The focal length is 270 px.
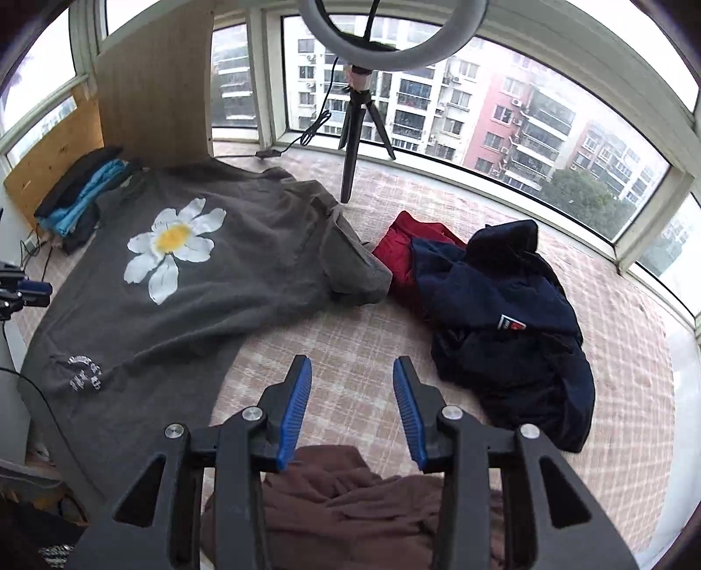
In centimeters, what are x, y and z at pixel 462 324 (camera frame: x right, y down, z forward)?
(11.7, 3.3, 26.8)

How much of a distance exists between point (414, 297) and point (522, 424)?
0.196 m

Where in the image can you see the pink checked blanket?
(351, 333)

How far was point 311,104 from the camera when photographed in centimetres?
46.8

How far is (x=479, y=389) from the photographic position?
267 mm

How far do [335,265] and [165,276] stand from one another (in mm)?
263

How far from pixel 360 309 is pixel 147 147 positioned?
67.2 centimetres

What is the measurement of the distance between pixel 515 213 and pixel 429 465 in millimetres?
541

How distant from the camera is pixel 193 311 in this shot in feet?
1.004

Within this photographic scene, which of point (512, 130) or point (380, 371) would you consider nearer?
point (380, 371)

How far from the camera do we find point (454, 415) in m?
0.073

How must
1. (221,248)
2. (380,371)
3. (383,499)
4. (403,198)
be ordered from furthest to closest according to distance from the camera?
(403,198) > (221,248) > (380,371) > (383,499)

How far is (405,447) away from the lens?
0.247 m

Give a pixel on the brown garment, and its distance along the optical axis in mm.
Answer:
[351,504], 192 mm

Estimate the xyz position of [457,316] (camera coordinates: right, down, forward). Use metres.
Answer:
(0.114, 0.025, 0.272)

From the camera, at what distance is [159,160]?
19.17 inches

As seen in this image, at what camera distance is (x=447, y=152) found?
18.48 inches

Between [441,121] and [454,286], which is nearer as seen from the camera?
[454,286]

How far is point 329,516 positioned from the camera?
0.176 metres
